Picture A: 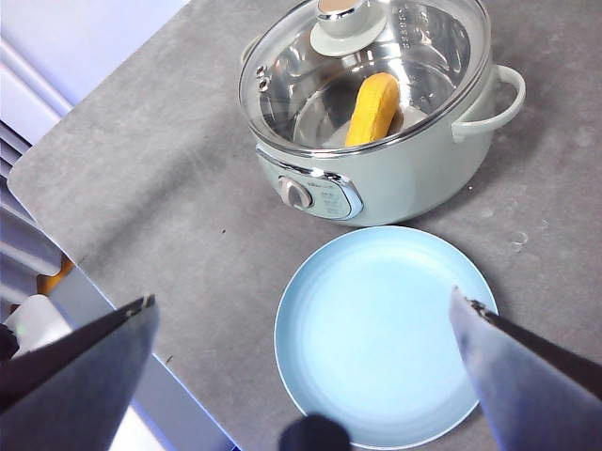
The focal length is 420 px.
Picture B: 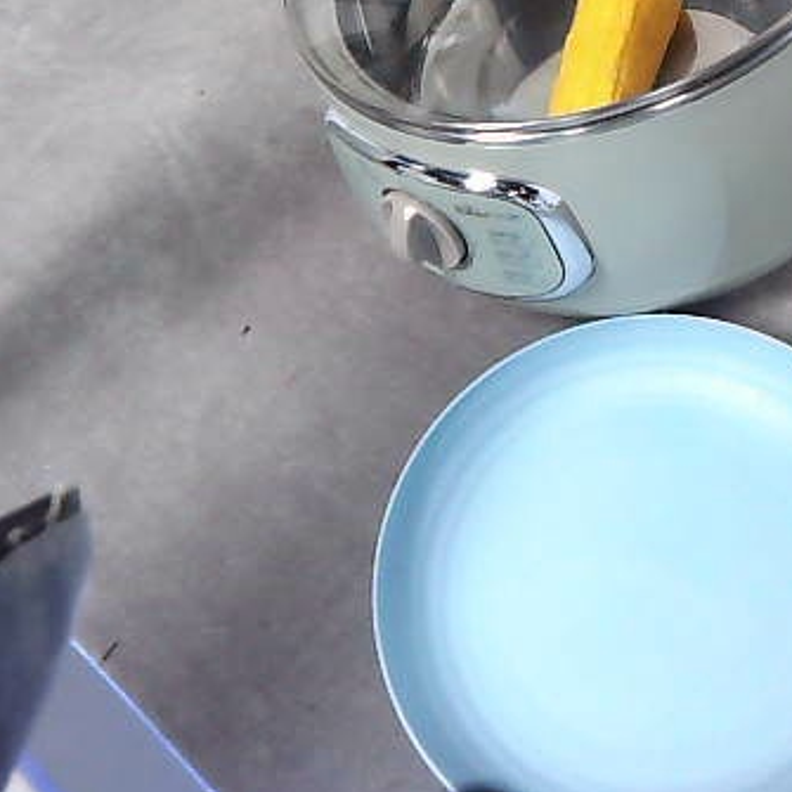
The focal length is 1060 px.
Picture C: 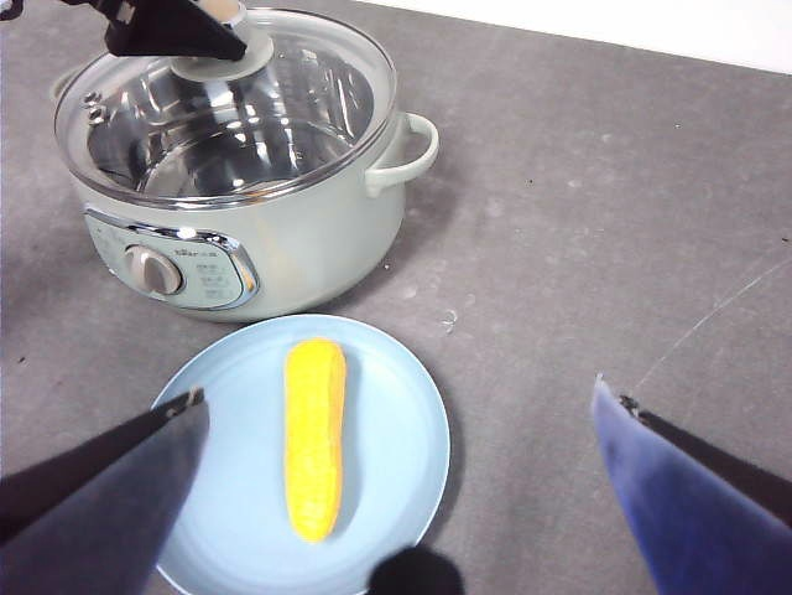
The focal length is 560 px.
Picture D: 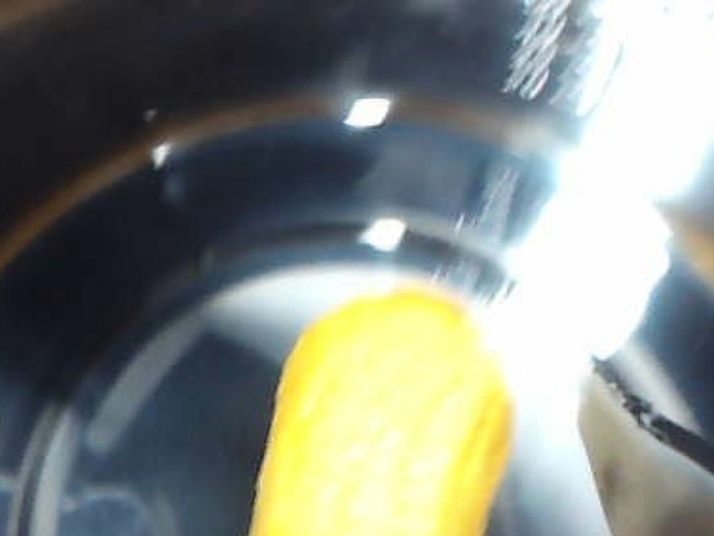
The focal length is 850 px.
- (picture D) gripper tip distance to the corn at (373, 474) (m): 0.016
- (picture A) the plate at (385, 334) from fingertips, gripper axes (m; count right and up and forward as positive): 0.070, -0.161, 0.208
